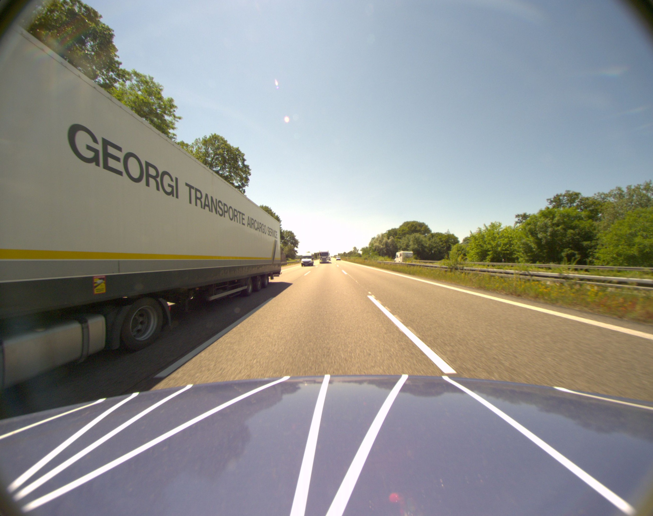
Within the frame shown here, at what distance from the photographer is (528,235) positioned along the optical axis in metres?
39.2

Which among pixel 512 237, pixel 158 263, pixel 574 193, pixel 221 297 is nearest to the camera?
pixel 158 263

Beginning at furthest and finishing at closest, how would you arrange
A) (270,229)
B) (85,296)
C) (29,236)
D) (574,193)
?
1. (574,193)
2. (270,229)
3. (85,296)
4. (29,236)

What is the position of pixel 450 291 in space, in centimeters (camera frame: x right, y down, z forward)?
(545, 136, 1019)

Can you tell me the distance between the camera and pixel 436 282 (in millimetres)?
13664

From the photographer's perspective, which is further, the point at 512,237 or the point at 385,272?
the point at 512,237

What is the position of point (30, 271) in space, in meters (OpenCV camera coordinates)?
(-3.23, 0.12, 2.49)

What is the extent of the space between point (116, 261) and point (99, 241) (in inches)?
14.5

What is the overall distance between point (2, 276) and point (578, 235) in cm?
4759

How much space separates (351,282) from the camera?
1436 centimetres

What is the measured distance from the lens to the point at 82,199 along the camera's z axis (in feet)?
10.0

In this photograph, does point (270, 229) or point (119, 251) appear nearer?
point (119, 251)

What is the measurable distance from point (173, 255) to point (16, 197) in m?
2.46

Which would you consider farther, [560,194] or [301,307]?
[560,194]

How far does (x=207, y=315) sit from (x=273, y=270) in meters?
6.40

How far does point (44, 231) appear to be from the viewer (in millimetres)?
2643

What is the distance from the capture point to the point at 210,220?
6.34 metres

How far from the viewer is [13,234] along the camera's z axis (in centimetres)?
237

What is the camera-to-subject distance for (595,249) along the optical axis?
27878 mm

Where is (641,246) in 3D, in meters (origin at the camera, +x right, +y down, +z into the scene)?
(31.78, -1.40, 23.24)

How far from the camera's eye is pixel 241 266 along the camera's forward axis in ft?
27.6

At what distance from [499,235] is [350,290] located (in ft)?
152

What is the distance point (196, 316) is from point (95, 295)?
13.1 feet
